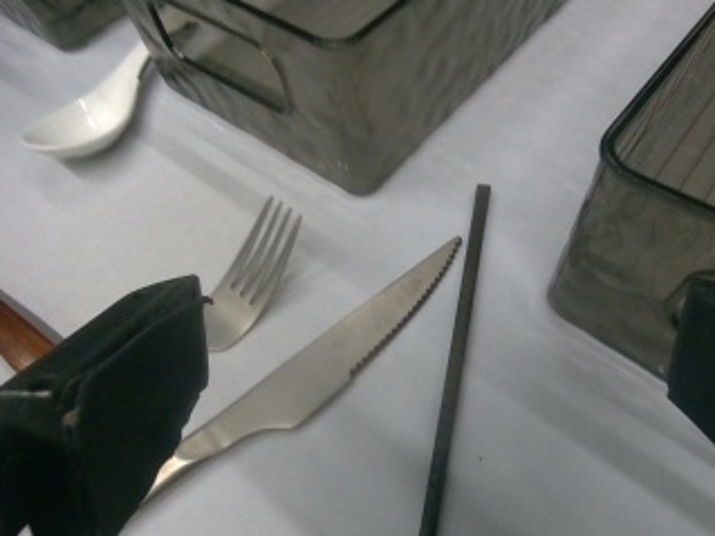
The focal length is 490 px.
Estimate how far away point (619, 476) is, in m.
0.150
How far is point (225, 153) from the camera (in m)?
0.237
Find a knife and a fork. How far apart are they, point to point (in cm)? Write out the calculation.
Knife: pixel (296, 389), depth: about 17.1 cm
Fork: pixel (243, 292), depth: about 19.1 cm
Gap across the image: about 4.1 cm
Depth gap = 19.1 - 17.1 = 2.0 cm
Total distance = sqrt(gap across the image^2 + depth gap^2) = sqrt(4.1^2 + 2.0^2) = 4.6 cm
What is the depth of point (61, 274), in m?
0.206
